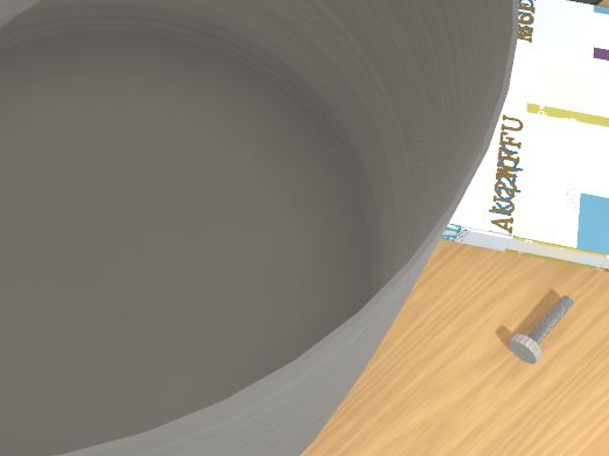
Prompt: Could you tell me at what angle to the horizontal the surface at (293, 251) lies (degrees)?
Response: 0

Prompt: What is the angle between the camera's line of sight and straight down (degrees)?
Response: 26

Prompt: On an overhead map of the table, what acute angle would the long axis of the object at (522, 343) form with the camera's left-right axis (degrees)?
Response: 48

